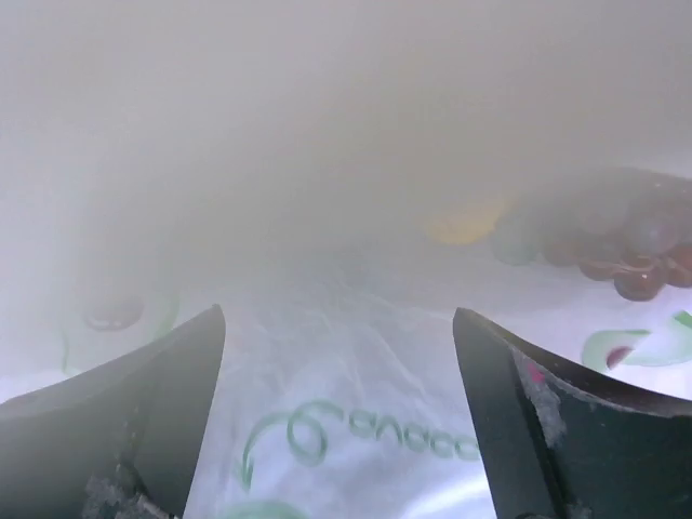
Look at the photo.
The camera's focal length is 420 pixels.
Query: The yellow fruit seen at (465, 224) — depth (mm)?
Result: 236 mm
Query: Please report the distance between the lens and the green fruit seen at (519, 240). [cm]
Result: 23.8 cm
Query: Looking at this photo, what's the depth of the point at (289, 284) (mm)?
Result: 236 mm
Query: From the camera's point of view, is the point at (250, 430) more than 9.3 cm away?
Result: yep
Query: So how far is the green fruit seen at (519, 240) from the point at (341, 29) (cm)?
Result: 15.0 cm
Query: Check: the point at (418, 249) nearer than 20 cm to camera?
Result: nope
